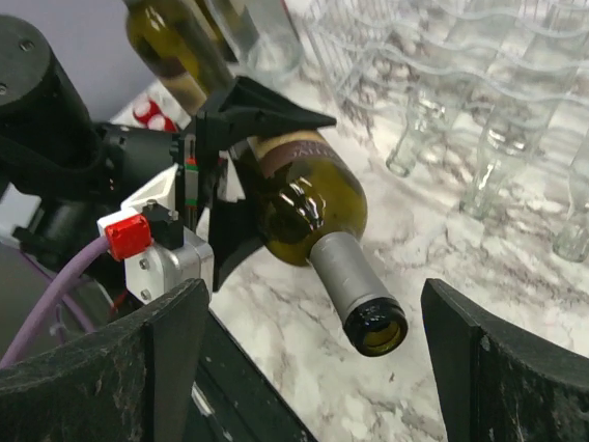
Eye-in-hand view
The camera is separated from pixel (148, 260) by 9.0 inches.
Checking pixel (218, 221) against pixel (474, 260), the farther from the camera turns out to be pixel (474, 260).
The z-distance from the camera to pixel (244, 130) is 11.0 inches.
